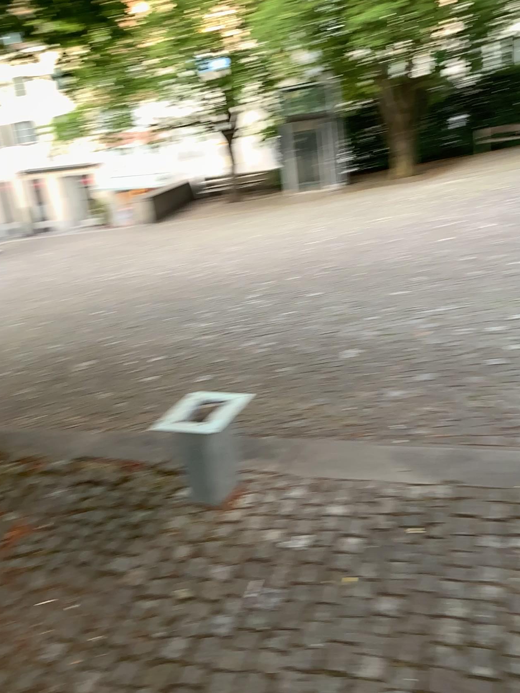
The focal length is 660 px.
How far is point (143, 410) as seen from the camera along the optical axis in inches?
191

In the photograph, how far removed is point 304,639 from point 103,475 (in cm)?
148

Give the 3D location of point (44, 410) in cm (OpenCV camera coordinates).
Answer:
(-157, 47, 481)

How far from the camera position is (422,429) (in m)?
3.62

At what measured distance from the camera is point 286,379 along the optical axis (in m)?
4.82

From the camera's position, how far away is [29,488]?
3.14 metres

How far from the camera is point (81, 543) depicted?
272 centimetres

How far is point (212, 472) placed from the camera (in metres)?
2.85

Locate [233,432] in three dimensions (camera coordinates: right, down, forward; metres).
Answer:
(-0.12, 0.38, 2.89)

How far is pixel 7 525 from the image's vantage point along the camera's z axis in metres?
2.89

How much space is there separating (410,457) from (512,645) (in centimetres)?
123

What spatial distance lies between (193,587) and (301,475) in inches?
33.4

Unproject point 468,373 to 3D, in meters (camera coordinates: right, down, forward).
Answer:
(1.36, 0.18, 4.31)

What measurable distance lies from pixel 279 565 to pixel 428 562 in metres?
0.53

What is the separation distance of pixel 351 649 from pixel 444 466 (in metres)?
1.15

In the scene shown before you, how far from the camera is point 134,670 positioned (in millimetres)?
2059

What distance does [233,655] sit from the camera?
2057 mm
